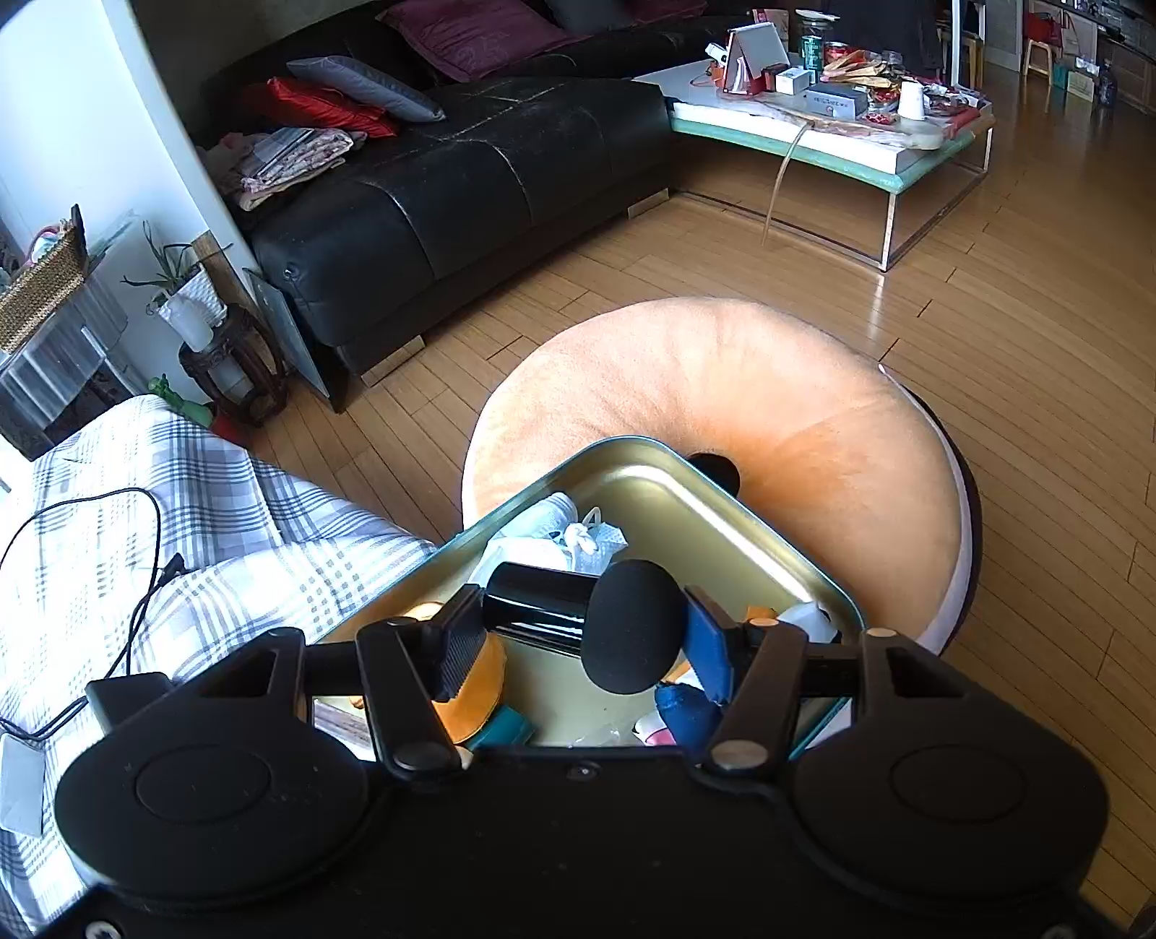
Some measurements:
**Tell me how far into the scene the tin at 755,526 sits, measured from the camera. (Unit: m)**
0.27m from the camera.

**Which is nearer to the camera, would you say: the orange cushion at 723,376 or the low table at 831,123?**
Pretty sure it's the orange cushion.

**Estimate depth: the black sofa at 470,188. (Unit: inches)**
The depth is 37in.

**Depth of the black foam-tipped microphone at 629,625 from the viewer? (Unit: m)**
Estimated at 0.12m.

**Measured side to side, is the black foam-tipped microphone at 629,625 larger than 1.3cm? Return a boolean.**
True

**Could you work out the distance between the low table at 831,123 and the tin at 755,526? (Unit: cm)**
Around 102cm, point to point.

